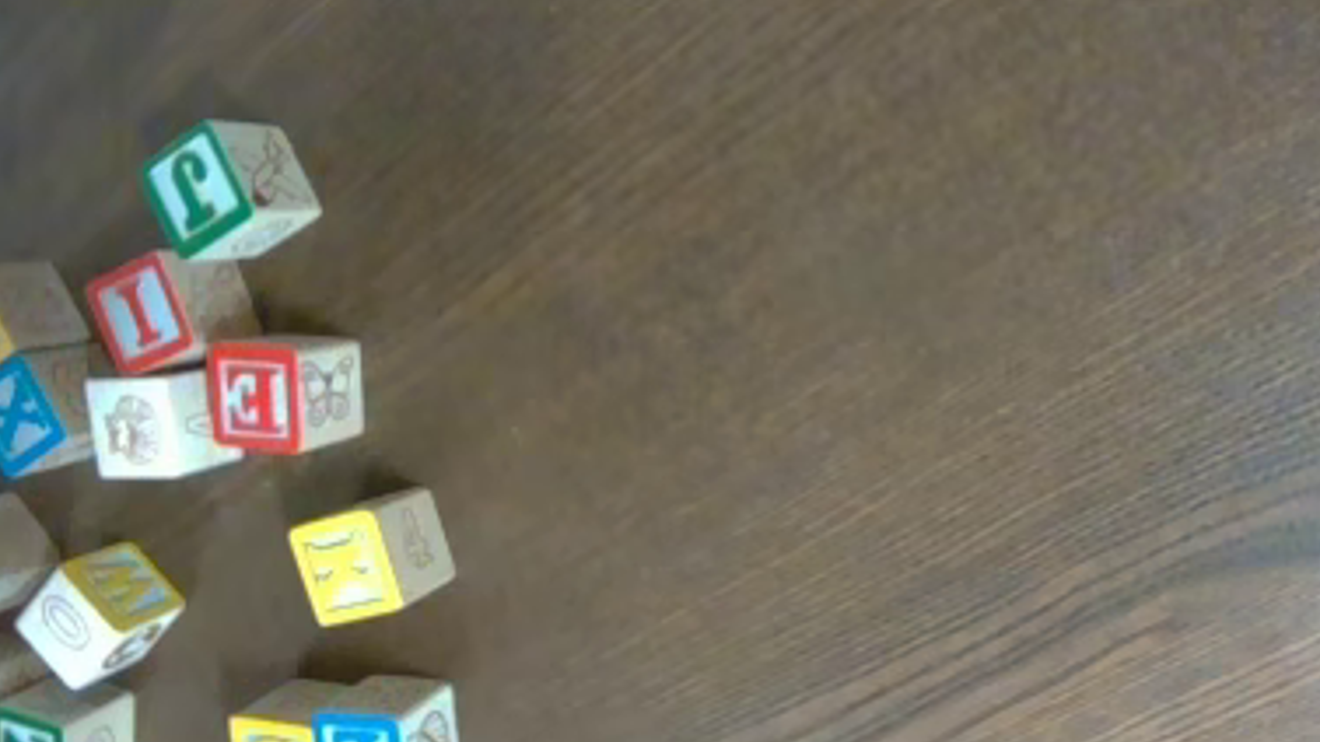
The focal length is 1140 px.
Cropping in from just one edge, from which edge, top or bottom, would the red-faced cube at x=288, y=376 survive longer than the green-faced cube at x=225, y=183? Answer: top
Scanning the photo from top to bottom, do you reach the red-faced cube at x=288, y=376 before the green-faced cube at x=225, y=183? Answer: no
